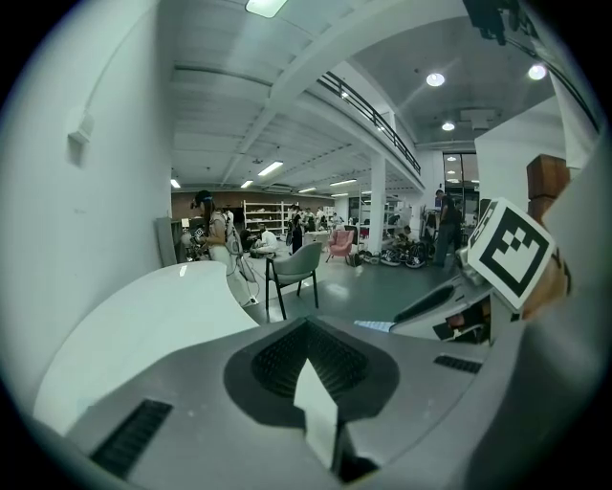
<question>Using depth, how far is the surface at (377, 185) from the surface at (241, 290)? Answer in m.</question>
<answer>about 3.28m</answer>
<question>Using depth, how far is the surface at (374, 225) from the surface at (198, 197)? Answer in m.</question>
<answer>about 3.22m</answer>
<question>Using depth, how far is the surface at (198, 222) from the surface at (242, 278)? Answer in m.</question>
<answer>about 2.41m</answer>
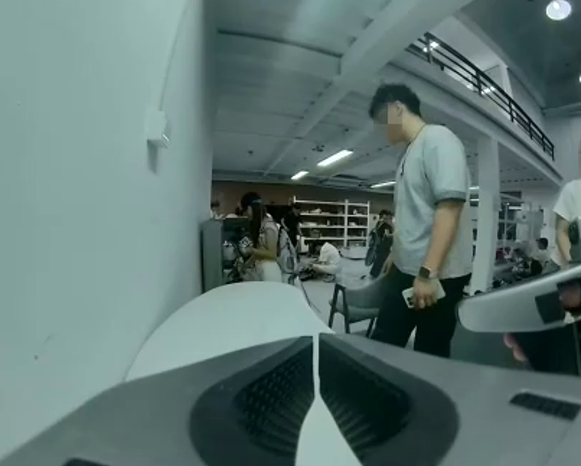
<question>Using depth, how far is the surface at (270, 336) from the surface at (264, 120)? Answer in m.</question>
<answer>about 3.14m</answer>
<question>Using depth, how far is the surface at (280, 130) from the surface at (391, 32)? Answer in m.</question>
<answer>about 2.63m</answer>
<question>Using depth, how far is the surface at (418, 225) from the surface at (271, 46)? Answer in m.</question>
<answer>about 1.82m</answer>
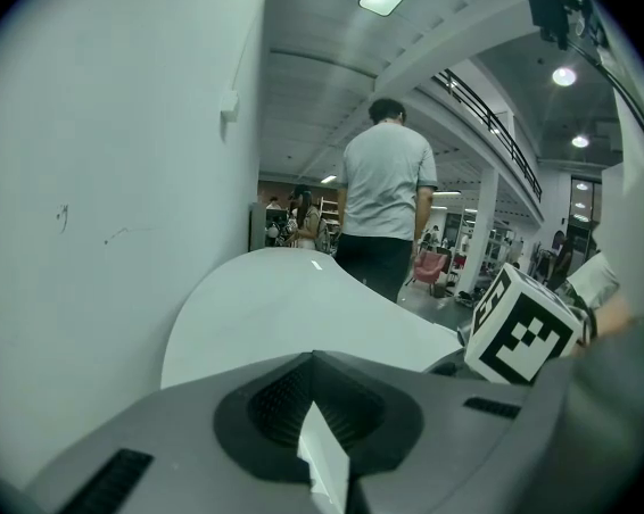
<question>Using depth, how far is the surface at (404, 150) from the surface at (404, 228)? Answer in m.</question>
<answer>about 0.42m</answer>
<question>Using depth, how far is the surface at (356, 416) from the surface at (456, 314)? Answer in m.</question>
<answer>about 2.95m</answer>
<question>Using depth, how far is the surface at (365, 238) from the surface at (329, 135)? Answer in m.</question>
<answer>about 2.92m</answer>
